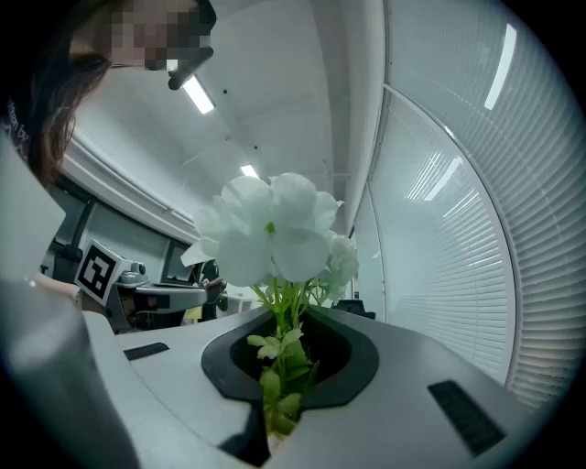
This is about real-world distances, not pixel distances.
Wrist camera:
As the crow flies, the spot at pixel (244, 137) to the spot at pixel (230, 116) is 0.45 m.
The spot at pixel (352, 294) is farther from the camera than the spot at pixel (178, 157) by 0.87 m.
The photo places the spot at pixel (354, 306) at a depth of 1.15 m.
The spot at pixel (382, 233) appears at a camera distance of 1.24 m.
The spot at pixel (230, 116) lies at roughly 1.70 m from the camera.
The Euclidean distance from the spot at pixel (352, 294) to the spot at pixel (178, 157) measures 4.79 m.
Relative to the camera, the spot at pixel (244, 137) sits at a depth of 2.11 m.
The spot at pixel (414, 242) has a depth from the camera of 0.72 m.
